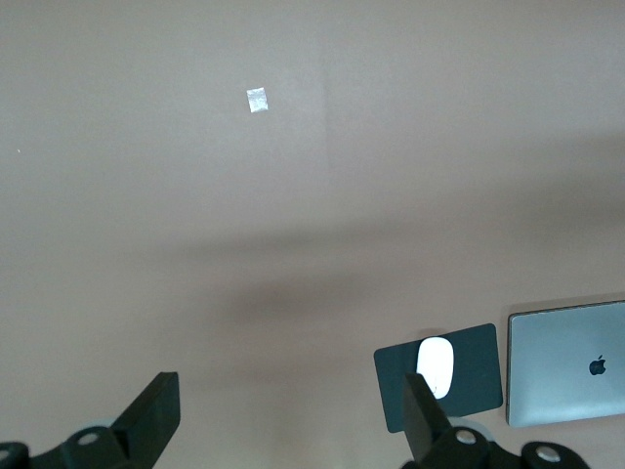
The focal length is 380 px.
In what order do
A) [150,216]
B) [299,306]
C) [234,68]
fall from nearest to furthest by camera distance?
[234,68]
[150,216]
[299,306]

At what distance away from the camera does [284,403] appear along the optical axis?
2.053ft

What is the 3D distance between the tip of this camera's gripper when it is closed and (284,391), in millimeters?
496

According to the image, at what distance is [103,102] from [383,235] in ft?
1.43

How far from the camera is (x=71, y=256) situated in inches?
21.49

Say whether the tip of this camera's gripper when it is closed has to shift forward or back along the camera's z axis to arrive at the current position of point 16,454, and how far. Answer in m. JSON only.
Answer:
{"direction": "back", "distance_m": 0.067}

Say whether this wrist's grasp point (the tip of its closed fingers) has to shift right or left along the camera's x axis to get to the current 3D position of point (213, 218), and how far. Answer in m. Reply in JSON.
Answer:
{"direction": "left", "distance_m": 0.138}

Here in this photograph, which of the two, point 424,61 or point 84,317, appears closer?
point 424,61

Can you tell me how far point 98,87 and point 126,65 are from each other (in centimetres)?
4.8

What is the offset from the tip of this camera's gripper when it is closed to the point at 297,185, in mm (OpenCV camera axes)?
(-16, -140, 385)

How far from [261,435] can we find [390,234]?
400mm

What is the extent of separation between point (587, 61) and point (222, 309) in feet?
2.13

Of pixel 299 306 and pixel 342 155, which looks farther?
pixel 299 306

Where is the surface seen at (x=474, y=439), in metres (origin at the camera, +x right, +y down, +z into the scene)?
(0.043, 0.054, 0.101)

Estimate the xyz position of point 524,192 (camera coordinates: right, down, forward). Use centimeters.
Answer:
(32.1, -7.0, 57.7)

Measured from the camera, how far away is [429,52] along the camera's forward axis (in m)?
0.52

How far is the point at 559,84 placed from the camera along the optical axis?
0.55 meters

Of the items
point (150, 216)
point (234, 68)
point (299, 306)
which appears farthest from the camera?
point (299, 306)

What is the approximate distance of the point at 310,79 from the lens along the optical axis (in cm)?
51.9

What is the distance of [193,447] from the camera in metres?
0.63

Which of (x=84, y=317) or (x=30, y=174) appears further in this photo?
(x=84, y=317)

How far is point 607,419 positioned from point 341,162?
2.216 ft

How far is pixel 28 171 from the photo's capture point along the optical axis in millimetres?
517

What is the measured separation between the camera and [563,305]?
0.62 meters

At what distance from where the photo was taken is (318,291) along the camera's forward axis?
587mm

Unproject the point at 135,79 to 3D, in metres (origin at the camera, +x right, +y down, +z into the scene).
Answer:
(-0.241, -0.213, 0.502)

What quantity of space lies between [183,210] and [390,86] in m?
0.34
